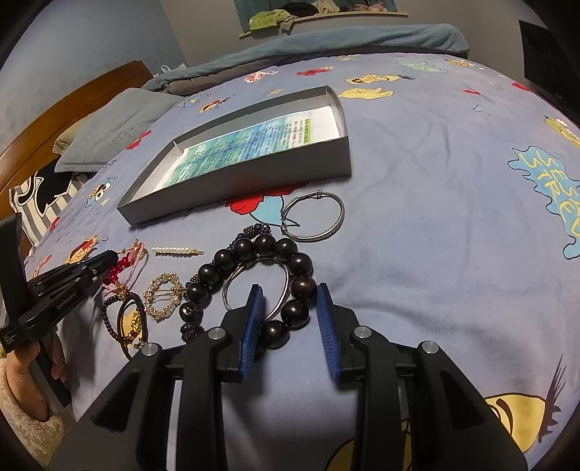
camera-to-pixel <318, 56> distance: 0.79 meters
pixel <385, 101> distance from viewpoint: 0.26 meters
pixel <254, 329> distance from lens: 0.09 meters
